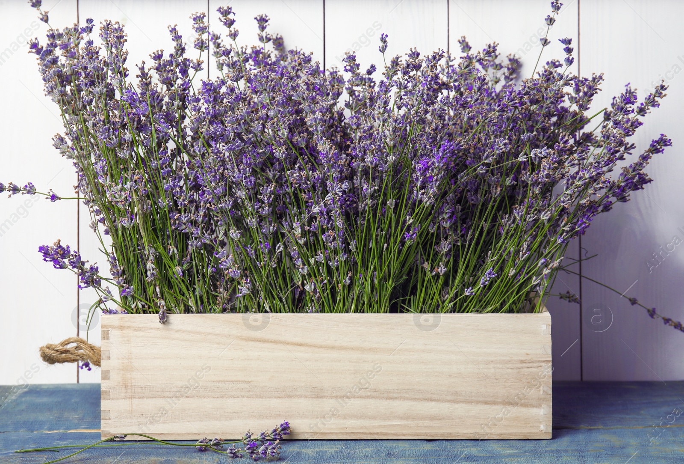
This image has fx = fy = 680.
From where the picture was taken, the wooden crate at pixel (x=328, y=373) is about 0.527 m away.
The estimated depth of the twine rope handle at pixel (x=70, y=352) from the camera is 0.613 m.
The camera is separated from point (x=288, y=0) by 0.675 m.
